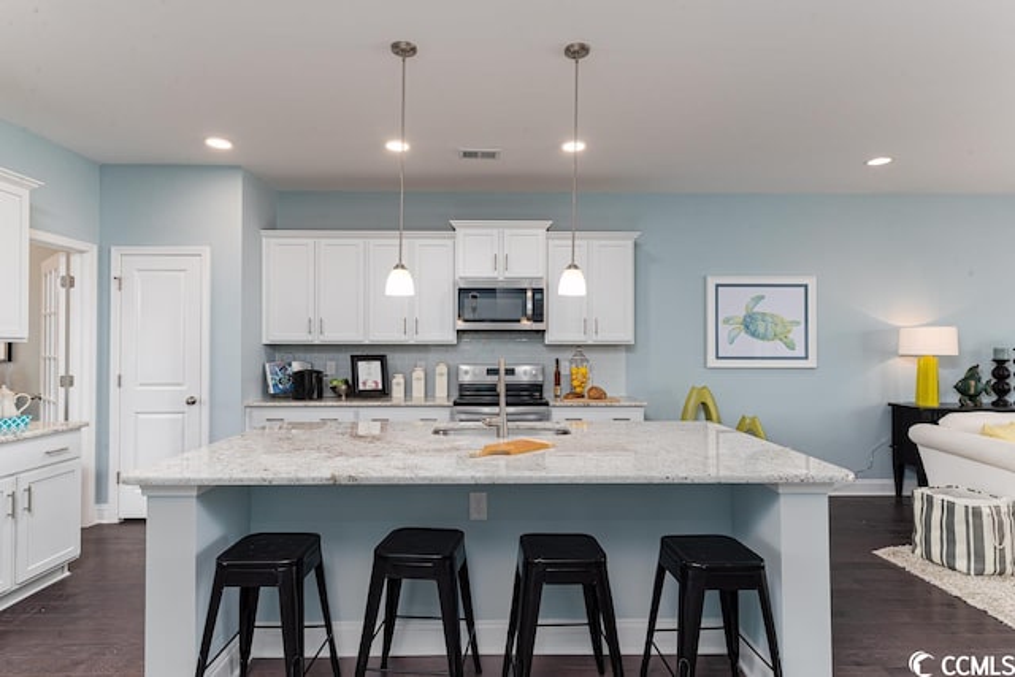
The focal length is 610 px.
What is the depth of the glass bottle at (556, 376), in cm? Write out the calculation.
Endpoints: (557, 357), (557, 399)
True size ≈ 33.7 cm
Size in pixels = 399 − 357 = 42 px
Depth = focal length × true size ÷ size in pixels = 610 × 33.7 ÷ 42 = 489.5 cm
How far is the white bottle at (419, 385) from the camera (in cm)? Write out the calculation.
Endpoints: (418, 363), (418, 402)
True size ≈ 31.4 cm
Size in pixels = 402 − 363 = 39 px
Depth = focal length × true size ÷ size in pixels = 610 × 31.4 ÷ 39 = 491.1 cm
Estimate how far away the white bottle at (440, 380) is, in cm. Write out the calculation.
Endpoints: (441, 362), (441, 402)
True size ≈ 32.8 cm
Size in pixels = 402 − 362 = 40 px
Depth = focal length × true size ÷ size in pixels = 610 × 32.8 ÷ 40 = 500.2 cm
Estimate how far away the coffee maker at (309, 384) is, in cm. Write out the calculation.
Endpoints: (291, 384), (323, 384)
True size ≈ 24.9 cm
Size in pixels = 323 − 291 = 32 px
Depth = focal length × true size ÷ size in pixels = 610 × 24.9 ÷ 32 = 474.7 cm
